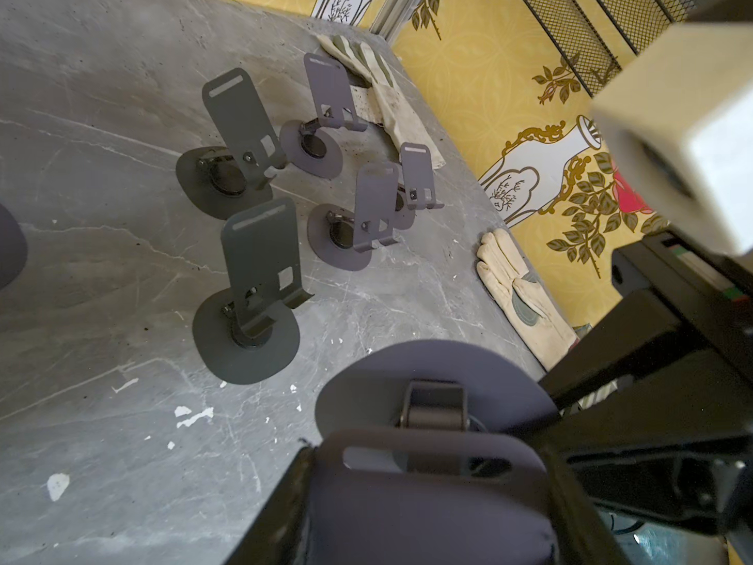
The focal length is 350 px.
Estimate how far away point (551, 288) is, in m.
0.75
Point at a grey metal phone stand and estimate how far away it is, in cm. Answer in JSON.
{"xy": [246, 330], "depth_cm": 24.6}
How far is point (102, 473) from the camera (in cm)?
21.2
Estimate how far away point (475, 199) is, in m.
0.66
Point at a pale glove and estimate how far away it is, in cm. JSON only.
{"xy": [546, 332], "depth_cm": 59.1}
